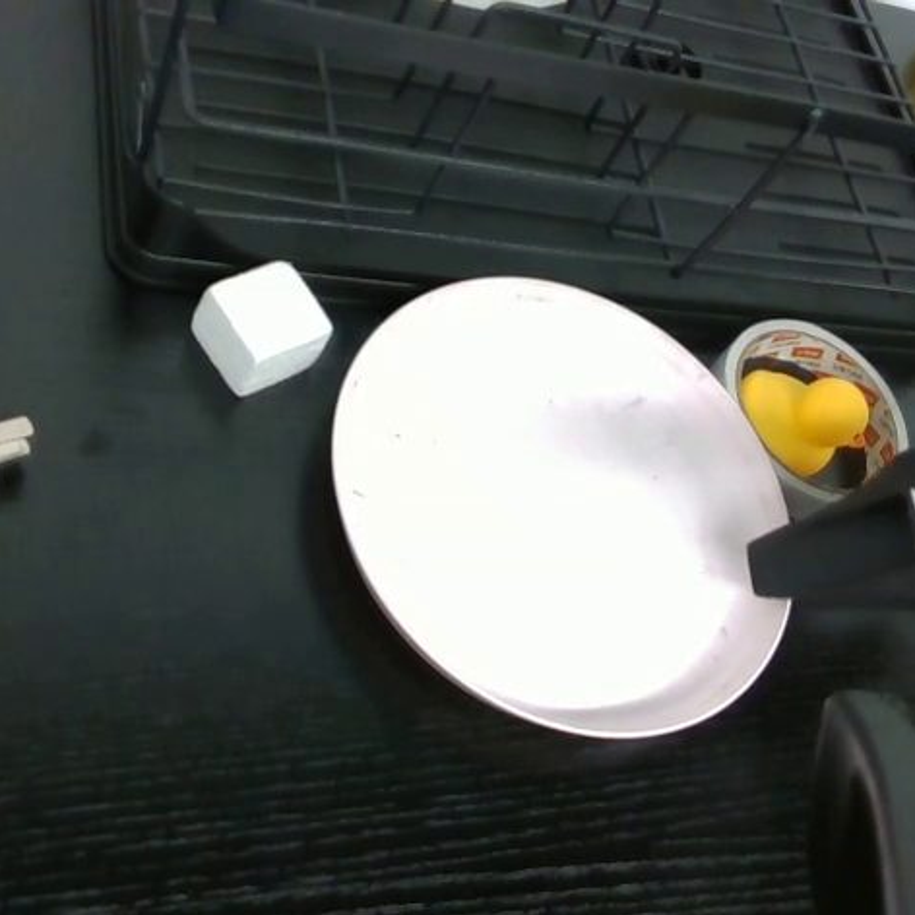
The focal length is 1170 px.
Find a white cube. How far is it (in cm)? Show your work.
Location: (264, 324)
Edges: (210, 358), (313, 293)
Size in pixels = sqrt((313 - 210)^2 + (358 - 293)^2) = 122 px
True size: about 4.4 cm
Depth = focal length * true size / size in pixels = 1170 * 4.4 / 122 = 42.2 cm
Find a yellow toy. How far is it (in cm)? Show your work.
Location: (803, 411)
Edges: (768, 371), (838, 446)
Size in pixels = sqrt((838 - 768)^2 + (446 - 371)^2) = 103 px
True size: about 4.4 cm
Depth = focal length * true size / size in pixels = 1170 * 4.4 / 103 = 50.0 cm
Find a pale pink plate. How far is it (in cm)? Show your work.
Location: (547, 510)
Edges: (359, 353), (765, 668)
Size in pixels = sqrt((765 - 359)^2 + (668 - 353)^2) = 514 px
True size: about 18.8 cm
Depth = focal length * true size / size in pixels = 1170 * 18.8 / 514 = 42.8 cm
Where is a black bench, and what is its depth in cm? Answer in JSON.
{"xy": [74, 739], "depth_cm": 34.5}
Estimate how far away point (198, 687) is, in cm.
36.7
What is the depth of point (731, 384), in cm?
49.4
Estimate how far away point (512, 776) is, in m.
0.391
